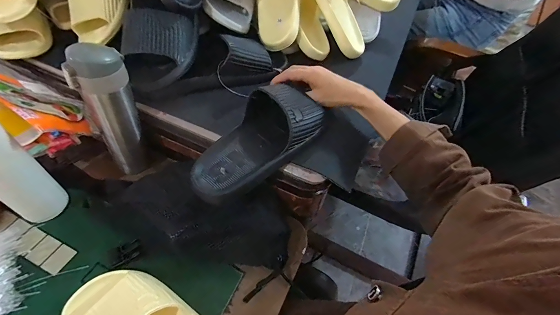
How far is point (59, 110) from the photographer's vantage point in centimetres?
41.0

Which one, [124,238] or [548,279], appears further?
[124,238]

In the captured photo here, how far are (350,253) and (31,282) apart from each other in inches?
39.74

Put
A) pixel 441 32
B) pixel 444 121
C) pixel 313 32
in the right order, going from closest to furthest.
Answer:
pixel 313 32 → pixel 444 121 → pixel 441 32

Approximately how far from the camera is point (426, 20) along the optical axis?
1188mm

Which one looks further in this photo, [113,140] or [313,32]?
[313,32]

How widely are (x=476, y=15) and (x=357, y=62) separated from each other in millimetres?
834

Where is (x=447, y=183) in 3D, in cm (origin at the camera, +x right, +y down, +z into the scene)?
(23.0, 3.6, 38.9)

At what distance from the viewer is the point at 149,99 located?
19.20 inches

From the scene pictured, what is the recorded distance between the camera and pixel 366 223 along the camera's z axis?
1.248 meters

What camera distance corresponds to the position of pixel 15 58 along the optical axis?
20.86 inches

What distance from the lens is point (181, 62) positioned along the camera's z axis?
1.537ft

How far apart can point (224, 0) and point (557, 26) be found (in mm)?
780

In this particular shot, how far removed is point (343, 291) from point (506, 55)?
945 millimetres

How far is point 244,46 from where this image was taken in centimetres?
49.2

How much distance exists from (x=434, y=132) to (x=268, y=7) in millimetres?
386

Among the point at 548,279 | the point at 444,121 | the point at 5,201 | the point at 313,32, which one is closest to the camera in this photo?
the point at 548,279

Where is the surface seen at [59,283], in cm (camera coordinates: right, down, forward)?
(-31.0, 17.7, 39.7)

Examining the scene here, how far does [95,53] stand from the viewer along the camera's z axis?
38.1 centimetres

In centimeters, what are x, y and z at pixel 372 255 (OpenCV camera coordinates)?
(39.0, 41.2, 119.2)

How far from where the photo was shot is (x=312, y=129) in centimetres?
41.5

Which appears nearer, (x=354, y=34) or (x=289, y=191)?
(x=289, y=191)

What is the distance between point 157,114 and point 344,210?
0.991 meters
